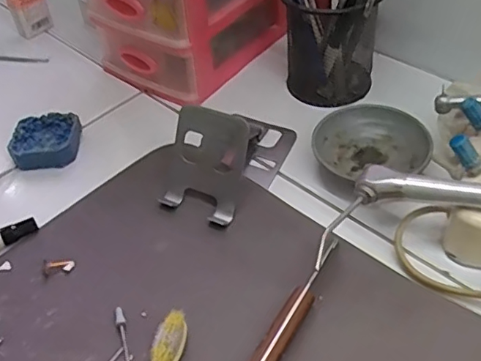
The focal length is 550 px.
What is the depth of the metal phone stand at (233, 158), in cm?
43.3
